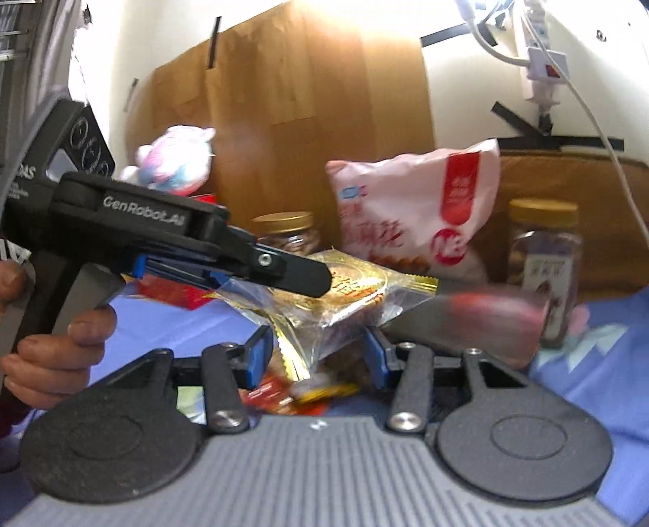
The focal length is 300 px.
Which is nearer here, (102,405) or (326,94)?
(102,405)

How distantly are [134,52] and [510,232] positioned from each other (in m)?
0.974

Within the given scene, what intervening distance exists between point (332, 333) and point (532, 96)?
0.382 m

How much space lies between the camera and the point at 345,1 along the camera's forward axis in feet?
1.140

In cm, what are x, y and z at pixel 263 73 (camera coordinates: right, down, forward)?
(-9.1, -32.4, 45.0)

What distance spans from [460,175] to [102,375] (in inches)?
20.10

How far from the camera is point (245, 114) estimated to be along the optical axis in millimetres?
494

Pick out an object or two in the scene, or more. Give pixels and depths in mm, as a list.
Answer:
- plush toy (175, 158): 456 mm

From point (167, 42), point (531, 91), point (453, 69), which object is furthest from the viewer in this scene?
point (167, 42)

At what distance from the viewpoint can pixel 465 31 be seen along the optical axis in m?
0.301

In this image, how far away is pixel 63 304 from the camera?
0.114 meters

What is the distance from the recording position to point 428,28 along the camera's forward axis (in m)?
0.323

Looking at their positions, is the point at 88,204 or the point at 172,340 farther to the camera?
the point at 172,340

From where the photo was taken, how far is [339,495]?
0.037 meters

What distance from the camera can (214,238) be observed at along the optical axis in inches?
4.33

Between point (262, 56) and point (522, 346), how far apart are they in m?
0.553

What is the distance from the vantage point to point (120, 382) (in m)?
0.064

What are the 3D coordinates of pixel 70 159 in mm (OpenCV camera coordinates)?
(-135, -55, 118)
